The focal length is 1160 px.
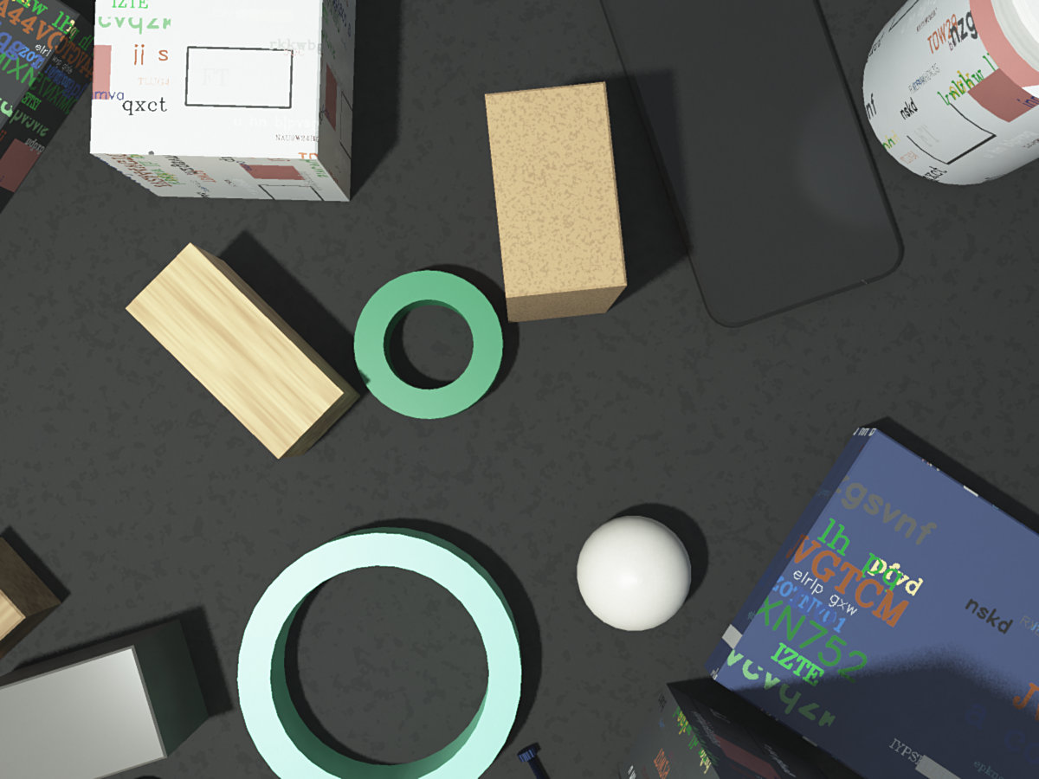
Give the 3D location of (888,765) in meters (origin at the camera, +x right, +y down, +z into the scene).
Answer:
(0.128, 0.130, 0.400)

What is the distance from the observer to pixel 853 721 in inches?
15.78

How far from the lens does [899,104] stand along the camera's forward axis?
39.5 centimetres

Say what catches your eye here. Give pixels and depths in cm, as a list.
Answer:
- box (556, 201): 34.2 cm

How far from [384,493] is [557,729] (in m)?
0.107

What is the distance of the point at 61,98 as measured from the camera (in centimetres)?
41.9

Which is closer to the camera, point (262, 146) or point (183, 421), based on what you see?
point (262, 146)

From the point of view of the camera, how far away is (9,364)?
42.8cm

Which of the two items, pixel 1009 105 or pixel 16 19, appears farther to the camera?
pixel 16 19

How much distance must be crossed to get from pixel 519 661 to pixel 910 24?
0.249m

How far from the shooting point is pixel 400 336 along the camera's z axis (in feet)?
1.406

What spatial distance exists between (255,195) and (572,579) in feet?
0.598

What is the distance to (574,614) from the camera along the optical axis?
426 millimetres

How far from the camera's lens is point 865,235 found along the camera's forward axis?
0.422 m

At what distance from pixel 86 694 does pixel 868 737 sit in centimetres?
26.3

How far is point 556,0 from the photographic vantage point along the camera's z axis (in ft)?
1.418

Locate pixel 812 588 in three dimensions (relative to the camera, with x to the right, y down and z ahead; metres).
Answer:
(0.102, 0.069, 0.402)

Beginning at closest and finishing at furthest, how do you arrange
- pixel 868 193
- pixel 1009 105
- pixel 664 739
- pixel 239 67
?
1. pixel 1009 105
2. pixel 239 67
3. pixel 664 739
4. pixel 868 193
